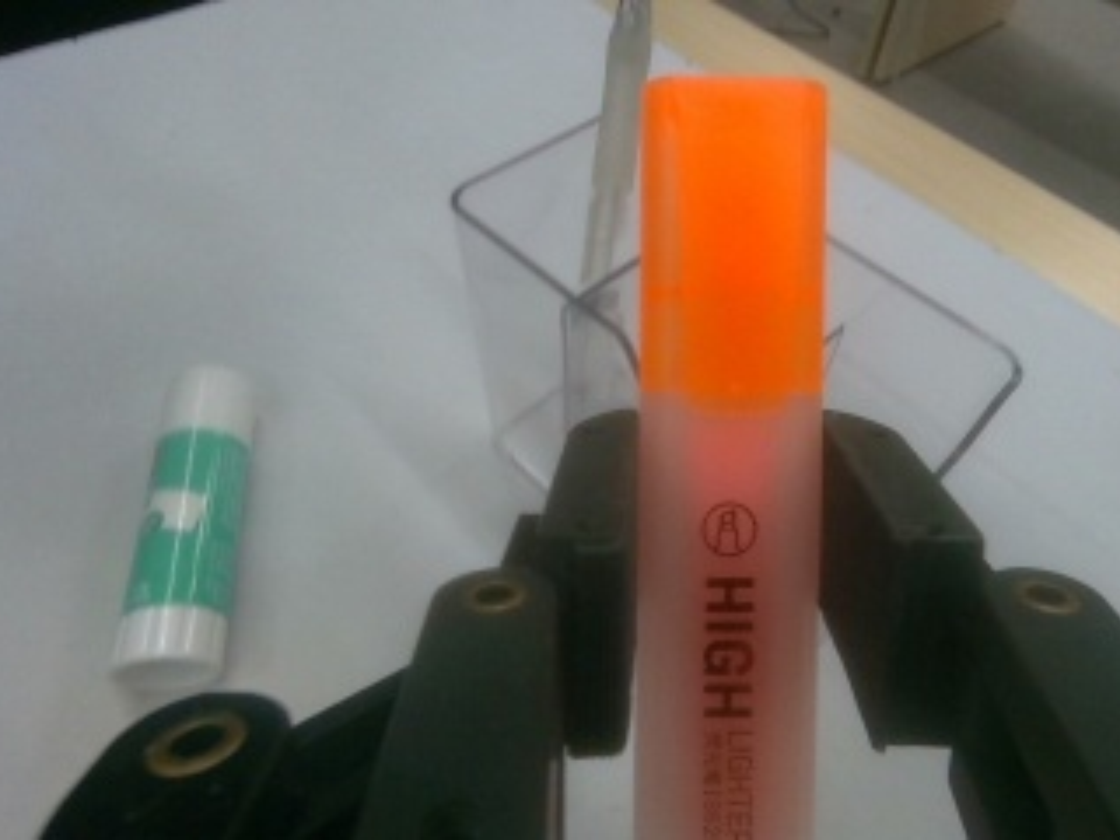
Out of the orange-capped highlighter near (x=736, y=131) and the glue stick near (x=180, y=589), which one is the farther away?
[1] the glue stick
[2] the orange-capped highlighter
1
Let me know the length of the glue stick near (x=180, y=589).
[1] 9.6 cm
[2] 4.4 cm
1
